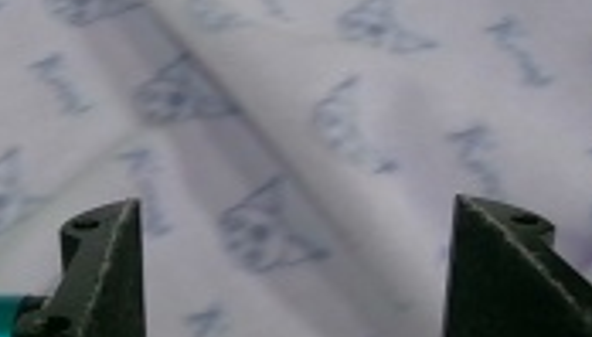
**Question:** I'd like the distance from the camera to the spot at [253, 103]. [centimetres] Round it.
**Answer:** 22 cm.

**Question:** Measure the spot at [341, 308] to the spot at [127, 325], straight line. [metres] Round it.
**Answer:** 0.10 m.

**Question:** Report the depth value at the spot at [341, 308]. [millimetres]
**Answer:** 197 mm.

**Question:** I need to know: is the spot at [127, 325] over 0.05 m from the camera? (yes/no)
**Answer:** Yes.

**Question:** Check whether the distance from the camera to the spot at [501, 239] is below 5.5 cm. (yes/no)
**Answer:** No.

